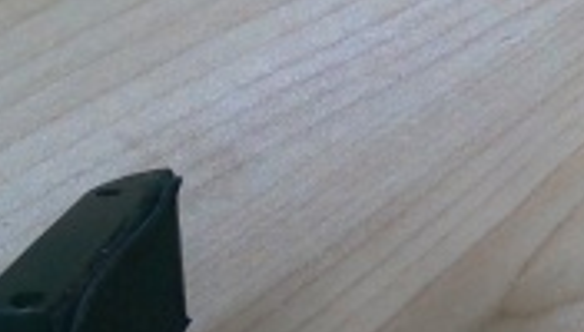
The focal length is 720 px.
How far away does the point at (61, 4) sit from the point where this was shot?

14.3 centimetres

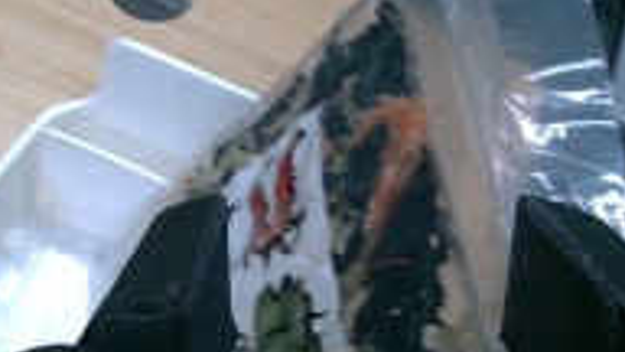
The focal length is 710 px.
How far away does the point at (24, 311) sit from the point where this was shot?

30.4 centimetres

